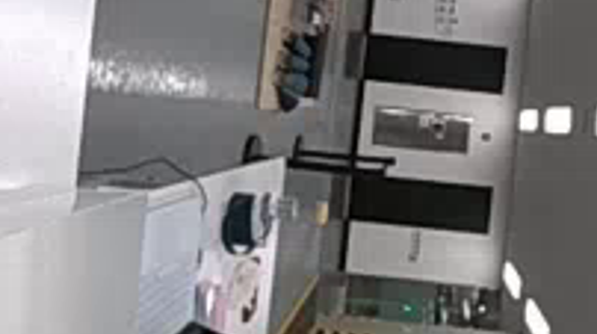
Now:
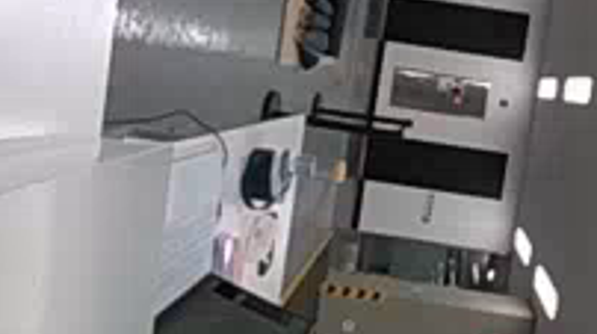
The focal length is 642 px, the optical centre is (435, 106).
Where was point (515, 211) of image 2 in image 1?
[503, 245]
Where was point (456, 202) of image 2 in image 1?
[444, 238]
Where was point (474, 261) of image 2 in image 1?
[464, 298]
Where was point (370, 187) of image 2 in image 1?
[356, 228]
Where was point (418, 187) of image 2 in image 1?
[404, 226]
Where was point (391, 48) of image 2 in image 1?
[371, 87]
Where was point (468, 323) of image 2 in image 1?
out of view
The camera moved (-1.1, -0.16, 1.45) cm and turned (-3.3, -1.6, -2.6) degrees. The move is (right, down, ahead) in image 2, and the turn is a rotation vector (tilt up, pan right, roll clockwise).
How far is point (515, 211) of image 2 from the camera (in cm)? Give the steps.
In image 1: (503, 245)
Lens distortion: small
With the camera's turn undone = (503, 245) rotated by (3.3, 1.6, 2.6) degrees = (515, 210)
Parallax in y = 210 − 211 = -1 px, too small to triangulate
Estimated depth ≈ 831.5 cm
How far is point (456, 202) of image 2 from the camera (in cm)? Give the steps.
In image 1: (444, 238)
Lens distortion: small
With the camera's turn undone = (444, 238) rotated by (3.3, 1.6, 2.6) degrees = (457, 201)
Parallax in x = 457 − 456 = 1 px, too small to triangulate
Estimated depth ≈ 815.3 cm
